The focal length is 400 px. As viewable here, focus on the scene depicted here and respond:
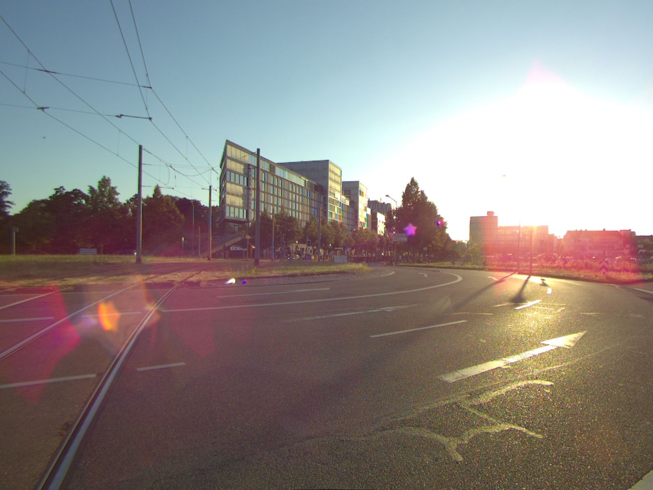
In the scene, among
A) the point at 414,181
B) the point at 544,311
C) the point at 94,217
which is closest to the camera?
the point at 544,311

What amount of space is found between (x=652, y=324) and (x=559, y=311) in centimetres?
190

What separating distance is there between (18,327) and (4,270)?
502 inches

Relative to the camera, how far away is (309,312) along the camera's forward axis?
30.4 feet

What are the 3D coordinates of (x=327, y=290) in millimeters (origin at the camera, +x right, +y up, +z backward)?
(32, -1492, -13826)

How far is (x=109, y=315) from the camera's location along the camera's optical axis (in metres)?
8.16

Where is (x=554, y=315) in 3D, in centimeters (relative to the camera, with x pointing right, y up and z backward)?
(552, -163, -957)

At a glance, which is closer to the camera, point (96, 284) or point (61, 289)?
point (61, 289)

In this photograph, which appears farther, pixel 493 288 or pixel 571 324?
pixel 493 288

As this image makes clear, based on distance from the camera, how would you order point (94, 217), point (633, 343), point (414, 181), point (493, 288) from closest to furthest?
point (633, 343) → point (493, 288) → point (94, 217) → point (414, 181)

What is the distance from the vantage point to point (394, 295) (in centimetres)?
1291

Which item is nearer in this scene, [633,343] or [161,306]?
[633,343]

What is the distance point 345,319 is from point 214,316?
272cm

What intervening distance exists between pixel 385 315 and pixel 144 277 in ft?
34.7

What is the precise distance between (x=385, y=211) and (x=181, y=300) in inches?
2632

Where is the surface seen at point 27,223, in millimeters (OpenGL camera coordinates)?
(-44339, 3087, -60966)

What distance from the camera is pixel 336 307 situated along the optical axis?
33.1 ft

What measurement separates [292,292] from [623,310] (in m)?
9.50

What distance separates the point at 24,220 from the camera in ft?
209

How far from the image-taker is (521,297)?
13.2 metres

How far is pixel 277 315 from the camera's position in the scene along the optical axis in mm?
8741

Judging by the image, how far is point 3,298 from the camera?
9.91 m

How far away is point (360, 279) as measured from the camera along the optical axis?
62.1ft
